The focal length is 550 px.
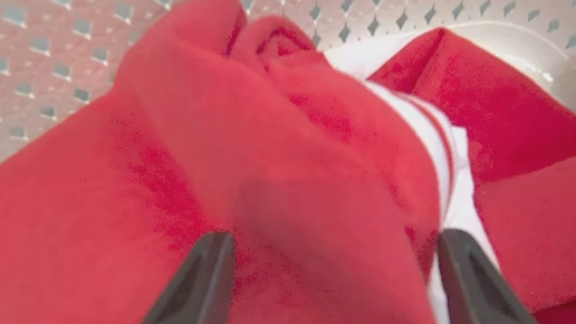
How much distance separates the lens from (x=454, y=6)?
0.216 meters

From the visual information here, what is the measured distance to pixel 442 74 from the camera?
214 mm

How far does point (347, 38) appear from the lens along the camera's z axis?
22.5cm

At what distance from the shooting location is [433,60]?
0.217 meters

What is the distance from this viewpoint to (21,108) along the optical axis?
7.02 inches

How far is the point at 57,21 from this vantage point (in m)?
0.160
